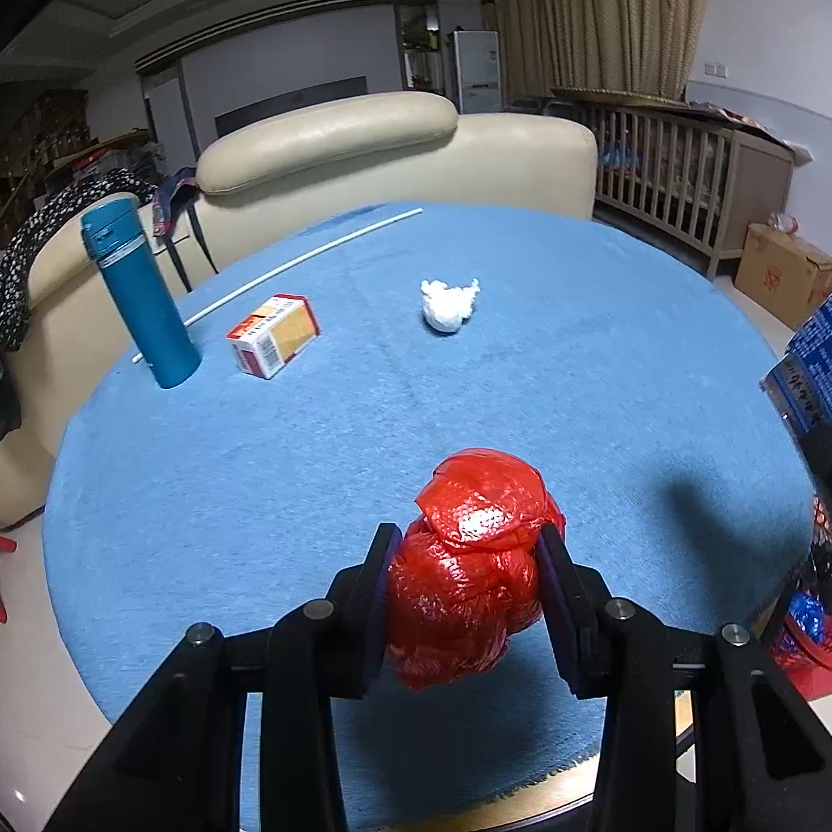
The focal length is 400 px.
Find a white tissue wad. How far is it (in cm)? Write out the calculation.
Location: (447, 306)
Endpoints: (450, 287), (452, 333)
Span in pixels = √((452 - 450)² + (333 - 287)²) = 46 px
Physical span ≈ 4.4 cm
Depth = focal length · physical span / span in pixels = 400 · 4.4 / 46 = 38.3 cm
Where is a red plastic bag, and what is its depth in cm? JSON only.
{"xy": [462, 574], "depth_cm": 9.7}
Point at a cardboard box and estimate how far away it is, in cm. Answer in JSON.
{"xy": [784, 273], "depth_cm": 134.1}
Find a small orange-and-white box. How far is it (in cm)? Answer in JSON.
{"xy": [280, 326], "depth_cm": 34.9}
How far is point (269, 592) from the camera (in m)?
0.212
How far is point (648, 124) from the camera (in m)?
1.460
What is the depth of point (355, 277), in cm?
49.4
